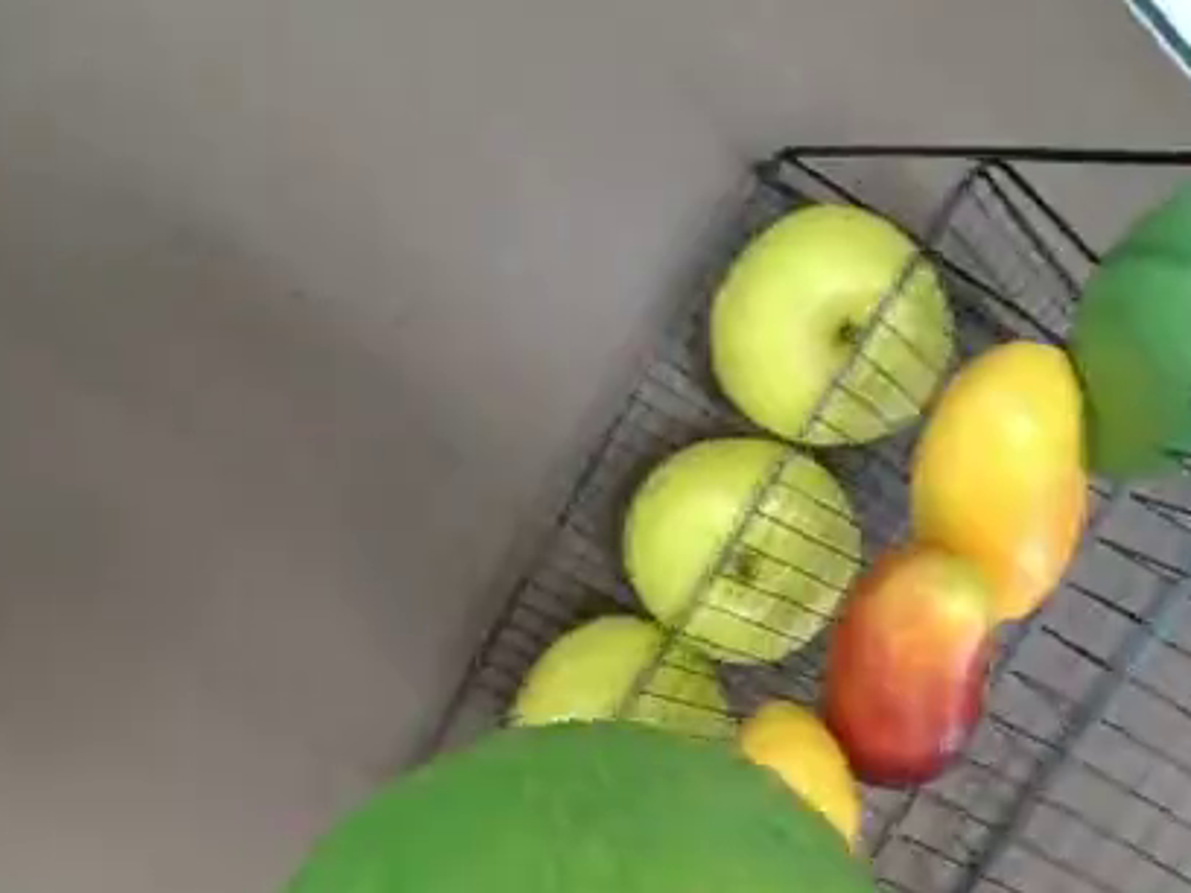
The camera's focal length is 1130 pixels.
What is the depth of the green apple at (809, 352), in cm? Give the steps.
Physical size: about 10.5 cm
Edges: (746, 416), (915, 247)
Size in the image = sqrt((915 - 746)^2 + (416 - 247)^2) = 239 px
Distance = focal length * physical size / size in the image = 1130 * 10.5 / 239 = 49.6 cm
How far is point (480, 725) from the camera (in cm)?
62.6
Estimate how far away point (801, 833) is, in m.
0.122
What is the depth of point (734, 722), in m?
0.577
